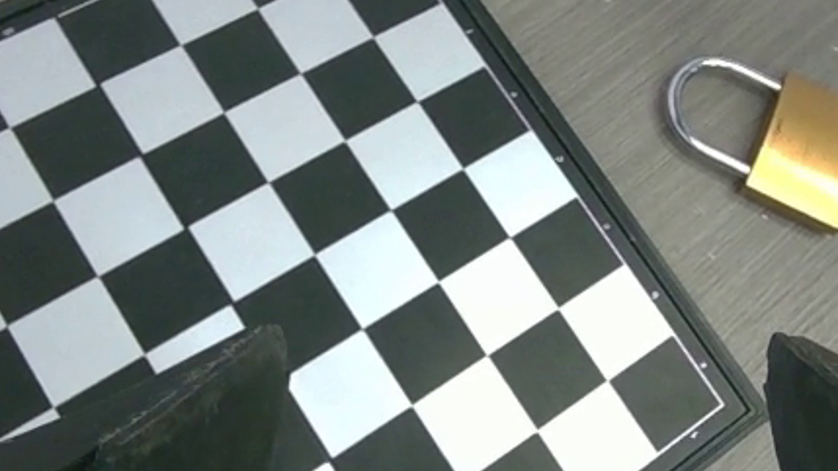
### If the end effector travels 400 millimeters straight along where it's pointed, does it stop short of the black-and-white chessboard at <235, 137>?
No

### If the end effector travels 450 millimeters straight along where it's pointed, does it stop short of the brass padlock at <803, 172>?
No

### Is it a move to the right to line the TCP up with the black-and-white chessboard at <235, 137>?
No

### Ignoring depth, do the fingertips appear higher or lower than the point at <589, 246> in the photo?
Lower

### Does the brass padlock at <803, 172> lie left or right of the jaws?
Right

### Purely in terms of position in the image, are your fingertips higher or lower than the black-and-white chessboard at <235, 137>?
Lower

